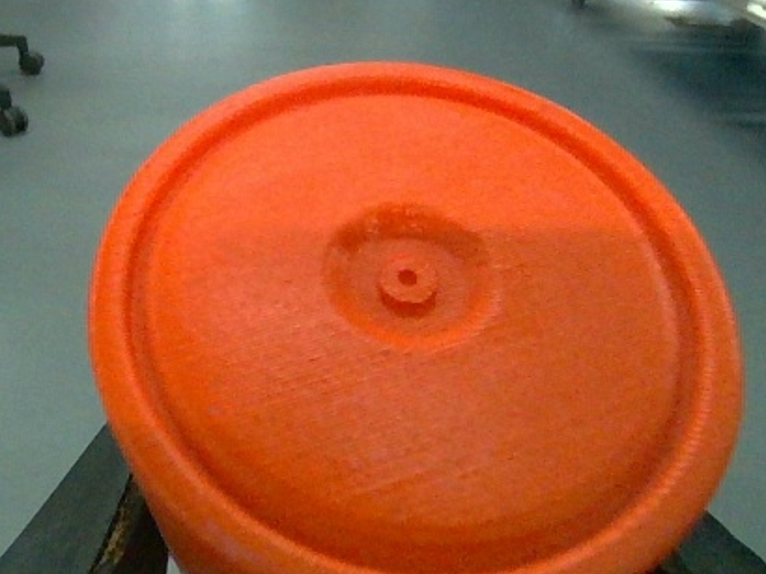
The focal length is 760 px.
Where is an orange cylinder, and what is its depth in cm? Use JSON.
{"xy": [417, 369], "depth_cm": 6.0}
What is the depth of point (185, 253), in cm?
6.3
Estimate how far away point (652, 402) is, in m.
0.060
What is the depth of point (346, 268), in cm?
6.3
